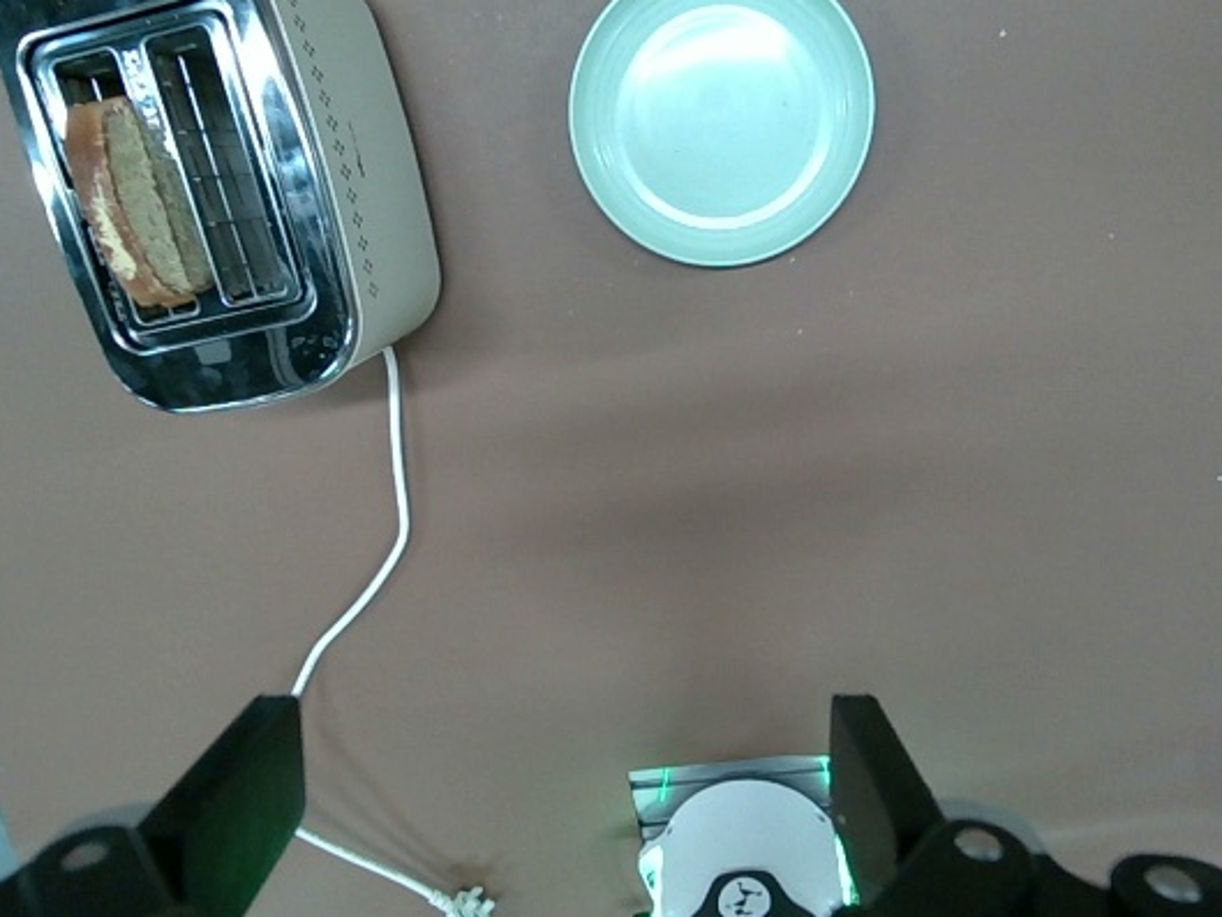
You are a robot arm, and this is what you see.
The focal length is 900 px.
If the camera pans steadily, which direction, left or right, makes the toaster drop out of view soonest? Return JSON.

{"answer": "right"}

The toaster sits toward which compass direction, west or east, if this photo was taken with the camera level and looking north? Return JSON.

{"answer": "west"}

